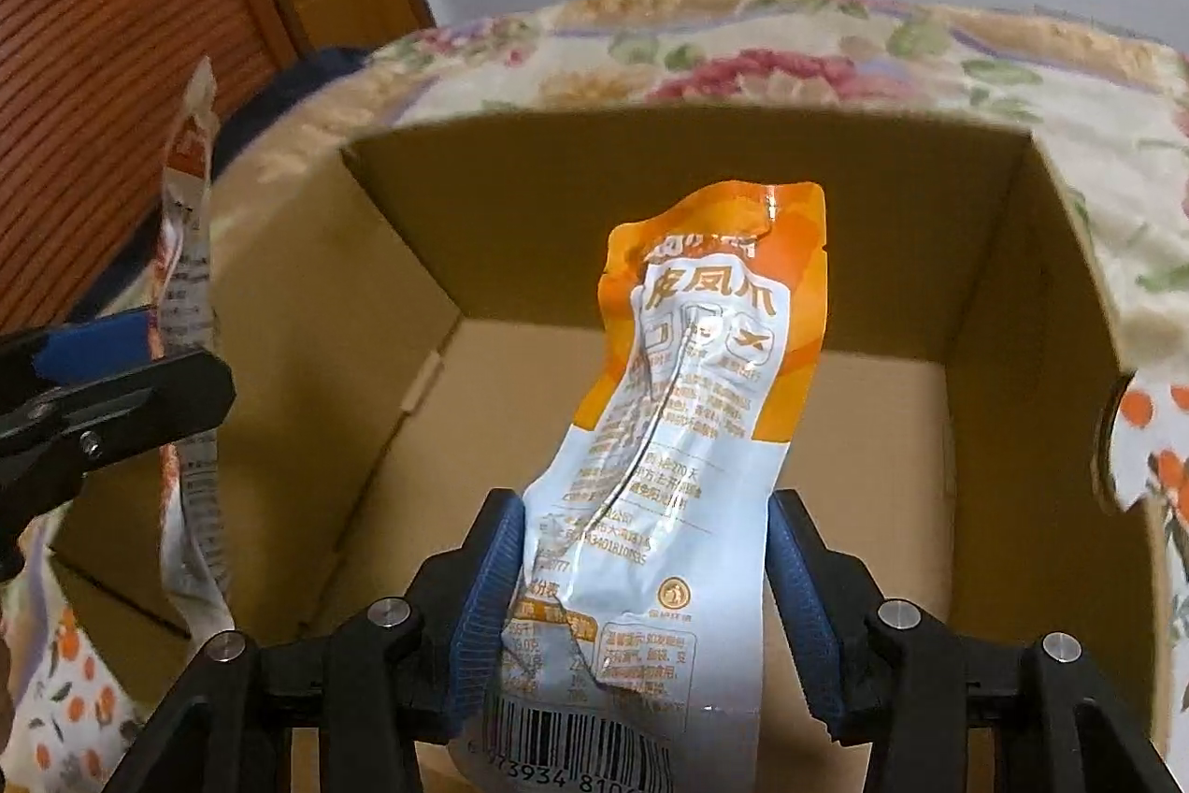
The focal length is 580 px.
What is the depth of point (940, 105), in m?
0.458
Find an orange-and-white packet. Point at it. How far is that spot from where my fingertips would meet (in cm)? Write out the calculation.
Where the fingertips would meet: at (645, 514), depth ≈ 12.9 cm
Orange-and-white packet: at (617, 725), depth ≈ 8.6 cm
Forward = object depth − fingertip depth = 8.6 − 12.9 = -4.3 cm
Right of the fingertips ≈ -0.5 cm
Down from the fingertips ≈ 2.8 cm
Distance = √(forward² + right² + down²) = √((-4.3)² + (-0.5)² + 2.8²) = 5.2 cm
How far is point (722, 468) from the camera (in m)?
0.113
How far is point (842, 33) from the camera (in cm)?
57.2
